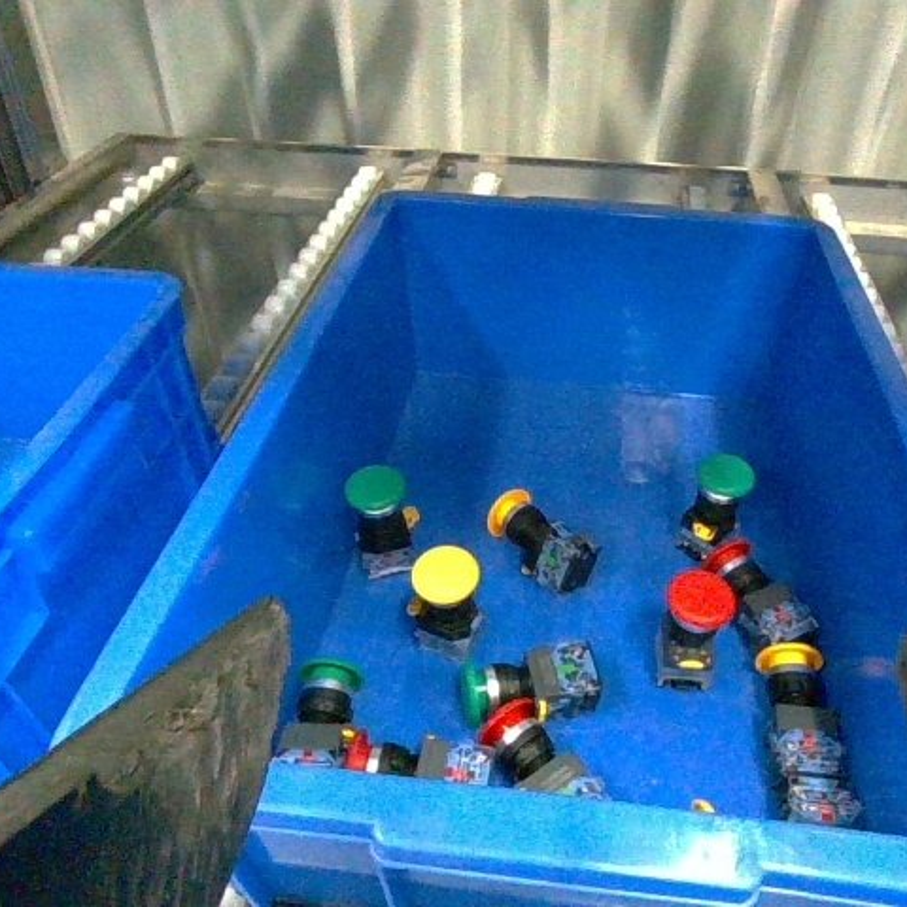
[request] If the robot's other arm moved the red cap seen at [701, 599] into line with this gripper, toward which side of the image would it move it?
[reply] Left.
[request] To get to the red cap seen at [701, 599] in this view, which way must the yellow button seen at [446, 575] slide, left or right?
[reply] Right.
